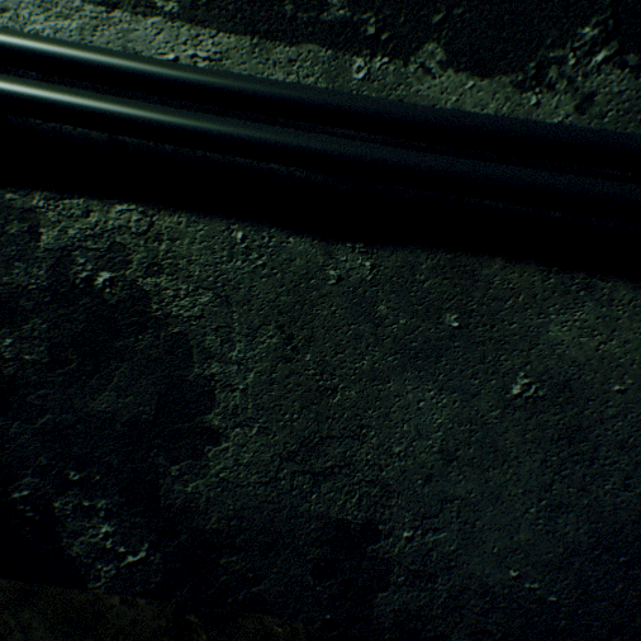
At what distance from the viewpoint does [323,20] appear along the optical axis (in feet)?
2.64

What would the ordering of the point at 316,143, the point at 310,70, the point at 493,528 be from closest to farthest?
the point at 316,143 → the point at 310,70 → the point at 493,528

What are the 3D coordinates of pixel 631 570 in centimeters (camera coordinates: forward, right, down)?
(84, 68, 55)

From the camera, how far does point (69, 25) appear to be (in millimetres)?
837

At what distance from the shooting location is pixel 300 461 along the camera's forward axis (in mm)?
943

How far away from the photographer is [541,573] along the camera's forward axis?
2.88ft

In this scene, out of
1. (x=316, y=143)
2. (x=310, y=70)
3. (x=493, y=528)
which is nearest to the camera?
(x=316, y=143)

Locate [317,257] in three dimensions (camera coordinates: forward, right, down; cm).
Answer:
(88, 0, -14)

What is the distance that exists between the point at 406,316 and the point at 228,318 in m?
0.39

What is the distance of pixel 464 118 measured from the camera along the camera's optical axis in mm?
735

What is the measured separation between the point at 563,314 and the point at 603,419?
24 centimetres

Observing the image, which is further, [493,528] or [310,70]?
[493,528]

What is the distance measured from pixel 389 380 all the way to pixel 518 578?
0.53m

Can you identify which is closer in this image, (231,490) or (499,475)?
(499,475)

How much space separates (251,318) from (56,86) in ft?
1.85

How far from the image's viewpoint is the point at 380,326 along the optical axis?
2.88 feet

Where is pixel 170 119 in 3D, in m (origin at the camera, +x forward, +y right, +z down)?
(0.77, -0.28, -0.37)

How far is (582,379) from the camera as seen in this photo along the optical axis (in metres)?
0.82

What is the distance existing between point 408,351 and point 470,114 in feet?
1.59

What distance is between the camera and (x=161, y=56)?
0.84 metres

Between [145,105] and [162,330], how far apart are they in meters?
0.45

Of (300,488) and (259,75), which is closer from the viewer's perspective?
(259,75)

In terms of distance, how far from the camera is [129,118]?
2.55 feet
